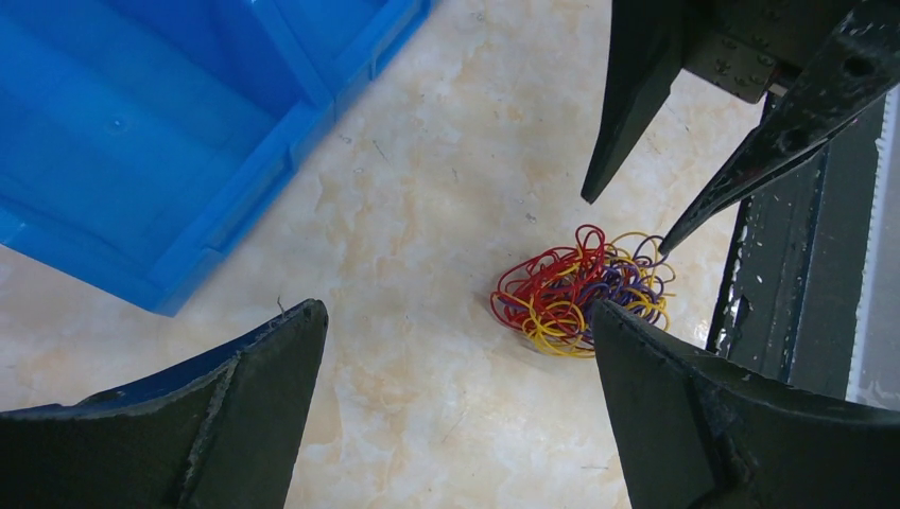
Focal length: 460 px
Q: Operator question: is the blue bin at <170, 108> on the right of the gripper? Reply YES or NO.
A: NO.
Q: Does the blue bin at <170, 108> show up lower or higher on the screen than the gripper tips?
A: Higher.
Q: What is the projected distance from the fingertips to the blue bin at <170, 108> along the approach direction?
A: ~0.185 metres.
